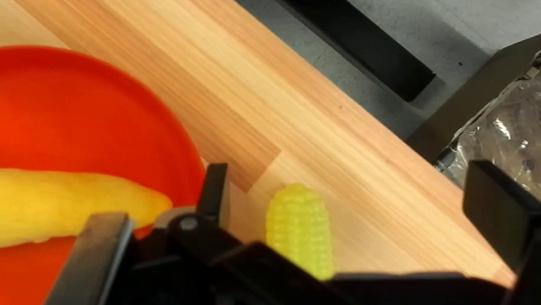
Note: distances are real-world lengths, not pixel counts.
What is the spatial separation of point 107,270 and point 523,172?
0.889 m

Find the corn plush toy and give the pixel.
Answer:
(299, 224)

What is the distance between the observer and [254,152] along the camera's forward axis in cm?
25.1

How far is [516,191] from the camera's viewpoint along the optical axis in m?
0.133

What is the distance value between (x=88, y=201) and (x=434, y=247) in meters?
0.190

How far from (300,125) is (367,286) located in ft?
0.543

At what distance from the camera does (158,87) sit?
24.6 cm

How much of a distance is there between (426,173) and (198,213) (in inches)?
6.81

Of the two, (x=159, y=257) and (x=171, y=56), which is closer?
(x=159, y=257)

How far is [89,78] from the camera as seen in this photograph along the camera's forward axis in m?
0.226

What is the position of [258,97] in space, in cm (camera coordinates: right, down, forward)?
(-0.7, -3.2, 24.9)

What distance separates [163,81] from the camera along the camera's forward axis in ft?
0.807

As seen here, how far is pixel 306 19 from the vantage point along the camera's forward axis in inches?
31.43

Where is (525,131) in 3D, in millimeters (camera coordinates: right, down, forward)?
(475, -39, 807)

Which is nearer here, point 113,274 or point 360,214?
point 113,274

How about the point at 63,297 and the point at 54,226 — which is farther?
the point at 54,226

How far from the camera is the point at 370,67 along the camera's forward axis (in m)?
0.800

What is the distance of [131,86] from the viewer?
22.1cm
